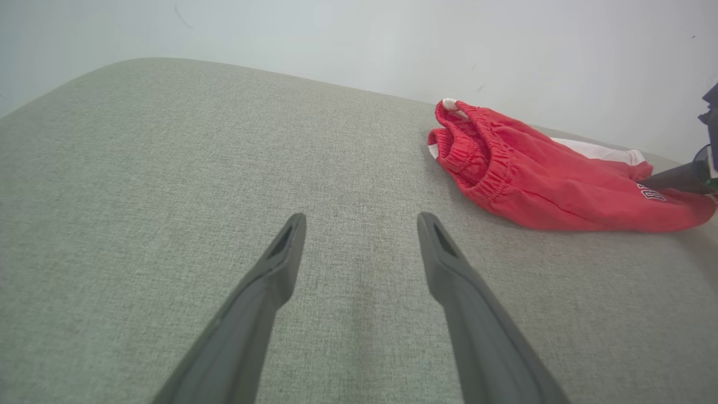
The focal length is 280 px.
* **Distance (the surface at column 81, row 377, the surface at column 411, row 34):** 59.8cm
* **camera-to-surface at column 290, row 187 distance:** 20.5cm
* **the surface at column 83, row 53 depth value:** 52.1cm
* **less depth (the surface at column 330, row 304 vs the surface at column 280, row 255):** the surface at column 280, row 255
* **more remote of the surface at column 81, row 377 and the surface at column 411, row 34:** the surface at column 411, row 34
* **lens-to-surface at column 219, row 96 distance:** 29.4cm
